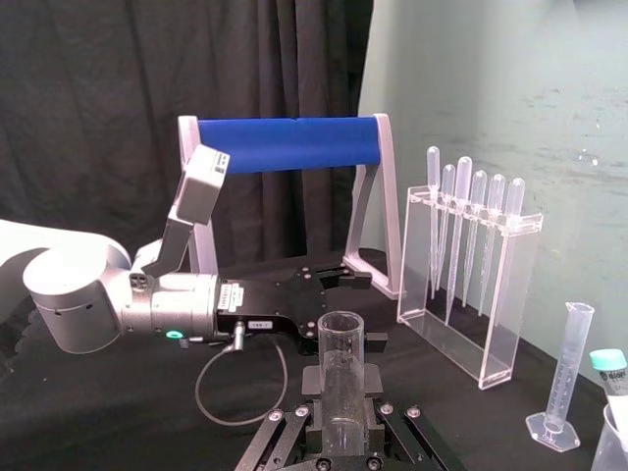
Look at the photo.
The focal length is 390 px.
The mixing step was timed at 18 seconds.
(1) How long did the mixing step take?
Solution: The mixing step took 18 seconds.
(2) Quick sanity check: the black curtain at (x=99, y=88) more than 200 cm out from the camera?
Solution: Nope.
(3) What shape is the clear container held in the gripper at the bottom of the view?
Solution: It is a cylinder, like a tall round tube.
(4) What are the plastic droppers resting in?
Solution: A clear acrylic rack.
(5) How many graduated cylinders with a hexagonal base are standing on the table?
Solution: There is one graduated cylinder with a hexagonal base.
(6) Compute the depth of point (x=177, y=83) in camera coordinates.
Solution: ~106.3 cm.
